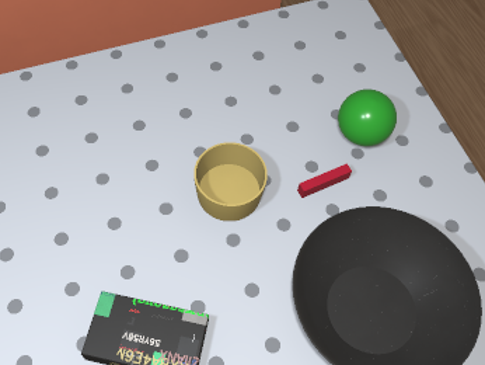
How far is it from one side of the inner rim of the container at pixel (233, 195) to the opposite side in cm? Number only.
7.5
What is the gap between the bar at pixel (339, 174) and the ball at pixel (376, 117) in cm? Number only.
2.7
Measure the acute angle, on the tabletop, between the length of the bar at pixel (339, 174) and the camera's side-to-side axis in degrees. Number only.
26
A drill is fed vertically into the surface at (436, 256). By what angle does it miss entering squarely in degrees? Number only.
56
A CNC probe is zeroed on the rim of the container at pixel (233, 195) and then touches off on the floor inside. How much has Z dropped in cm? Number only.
3.9
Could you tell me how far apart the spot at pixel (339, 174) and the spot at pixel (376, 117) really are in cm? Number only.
7.6
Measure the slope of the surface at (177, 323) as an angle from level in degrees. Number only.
0
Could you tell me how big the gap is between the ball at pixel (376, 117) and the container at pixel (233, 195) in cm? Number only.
10.8
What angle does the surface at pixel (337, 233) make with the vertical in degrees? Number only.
34
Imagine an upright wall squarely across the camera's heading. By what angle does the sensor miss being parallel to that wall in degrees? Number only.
61
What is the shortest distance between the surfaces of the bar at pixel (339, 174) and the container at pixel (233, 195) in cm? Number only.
4.0
